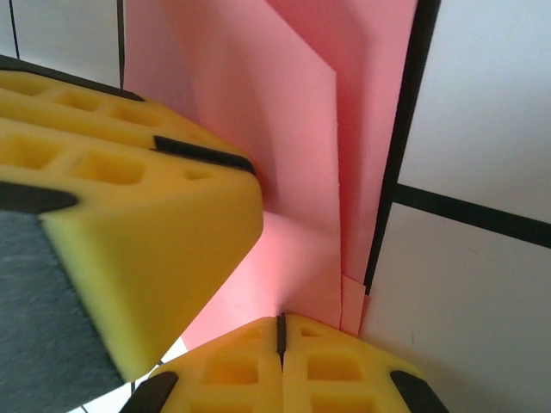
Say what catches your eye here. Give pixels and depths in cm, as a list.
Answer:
- paper (293, 146): 7.6 cm

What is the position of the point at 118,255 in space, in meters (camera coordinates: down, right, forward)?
(0.006, -0.022, 0.047)

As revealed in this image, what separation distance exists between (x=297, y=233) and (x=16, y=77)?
0.071 m

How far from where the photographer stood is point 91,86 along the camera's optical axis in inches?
3.23

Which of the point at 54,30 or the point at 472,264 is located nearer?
the point at 472,264

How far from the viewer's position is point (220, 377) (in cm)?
7.2

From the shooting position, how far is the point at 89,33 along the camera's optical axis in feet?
0.414

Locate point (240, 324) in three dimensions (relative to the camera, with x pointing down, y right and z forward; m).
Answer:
(0.035, -0.011, 0.103)

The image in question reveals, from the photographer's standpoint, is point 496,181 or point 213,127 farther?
point 213,127

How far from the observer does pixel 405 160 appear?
0.066m

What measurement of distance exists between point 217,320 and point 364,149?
7.4cm

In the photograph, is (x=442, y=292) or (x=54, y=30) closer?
(x=442, y=292)

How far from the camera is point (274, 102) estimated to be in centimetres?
7.7

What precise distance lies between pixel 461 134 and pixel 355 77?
0.87 inches

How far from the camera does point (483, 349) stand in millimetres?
64

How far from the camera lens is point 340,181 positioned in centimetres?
7.3

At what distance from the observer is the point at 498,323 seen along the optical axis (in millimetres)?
62
